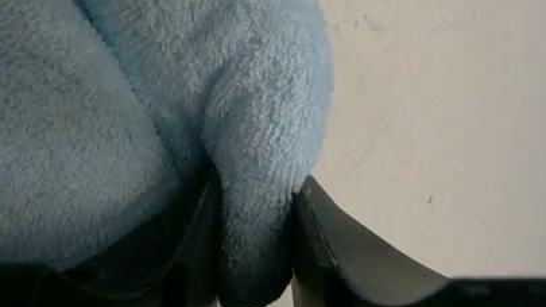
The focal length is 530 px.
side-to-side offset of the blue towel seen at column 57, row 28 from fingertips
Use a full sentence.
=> The left-right offset of the blue towel seen at column 57, row 28 with respect to the end effector is 41mm left.
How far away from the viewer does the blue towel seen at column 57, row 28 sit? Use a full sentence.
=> The blue towel seen at column 57, row 28 sits 111mm from the camera.
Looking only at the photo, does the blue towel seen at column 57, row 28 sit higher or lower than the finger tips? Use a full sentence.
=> In the photo, the blue towel seen at column 57, row 28 appears higher than the finger tips.
